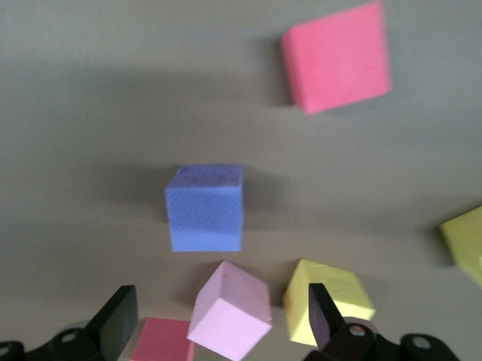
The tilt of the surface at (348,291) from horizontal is 89 deg.
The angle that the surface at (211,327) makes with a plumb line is 88 deg.
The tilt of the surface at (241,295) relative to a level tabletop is 89 deg.
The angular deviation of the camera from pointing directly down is 19 deg.
